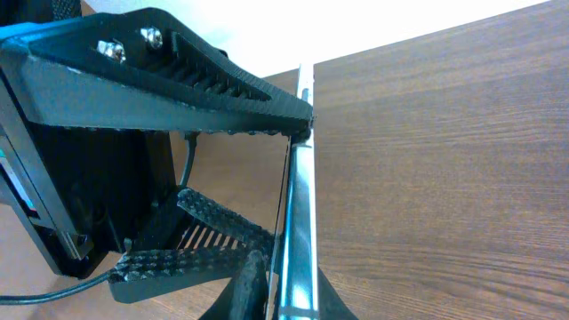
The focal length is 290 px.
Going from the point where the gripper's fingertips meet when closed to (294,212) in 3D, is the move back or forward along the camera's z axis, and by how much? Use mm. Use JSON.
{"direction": "back", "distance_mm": 18}

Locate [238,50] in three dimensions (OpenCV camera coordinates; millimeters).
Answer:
(-100, -253, 667)

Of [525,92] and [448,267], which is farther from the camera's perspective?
[525,92]

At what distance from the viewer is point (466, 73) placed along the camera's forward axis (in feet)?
1.311

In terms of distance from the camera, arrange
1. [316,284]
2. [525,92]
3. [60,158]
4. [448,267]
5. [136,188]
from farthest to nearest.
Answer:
[525,92] → [448,267] → [136,188] → [60,158] → [316,284]

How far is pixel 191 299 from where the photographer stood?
1.301ft

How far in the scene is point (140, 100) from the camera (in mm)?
75

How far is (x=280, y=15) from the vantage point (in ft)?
1.845

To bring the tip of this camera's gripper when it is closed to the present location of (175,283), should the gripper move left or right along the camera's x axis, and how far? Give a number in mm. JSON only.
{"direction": "left", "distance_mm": 47}

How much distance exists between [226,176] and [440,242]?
1.205 feet

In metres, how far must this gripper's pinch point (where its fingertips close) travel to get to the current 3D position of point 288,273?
0.031

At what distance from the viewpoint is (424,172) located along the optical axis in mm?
338

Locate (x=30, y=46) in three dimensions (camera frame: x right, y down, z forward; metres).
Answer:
(-0.057, -0.026, 0.065)

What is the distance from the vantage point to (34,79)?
6.8 cm

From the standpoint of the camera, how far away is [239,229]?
14.6 centimetres

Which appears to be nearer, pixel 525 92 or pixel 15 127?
pixel 15 127

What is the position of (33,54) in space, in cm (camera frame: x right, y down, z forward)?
(-5.7, -2.4, 6.5)

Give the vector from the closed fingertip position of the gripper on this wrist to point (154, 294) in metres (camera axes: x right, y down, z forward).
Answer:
(-0.057, 0.026, 0.034)

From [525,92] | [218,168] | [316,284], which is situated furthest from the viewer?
[218,168]

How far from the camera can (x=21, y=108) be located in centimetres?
7.5

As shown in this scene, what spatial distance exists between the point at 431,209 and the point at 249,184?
0.924ft

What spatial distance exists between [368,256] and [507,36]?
37.0 centimetres

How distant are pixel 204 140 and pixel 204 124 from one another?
611 mm

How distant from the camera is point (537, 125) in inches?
12.00

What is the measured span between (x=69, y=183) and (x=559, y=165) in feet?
1.237

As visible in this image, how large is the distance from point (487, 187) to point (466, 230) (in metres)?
0.054
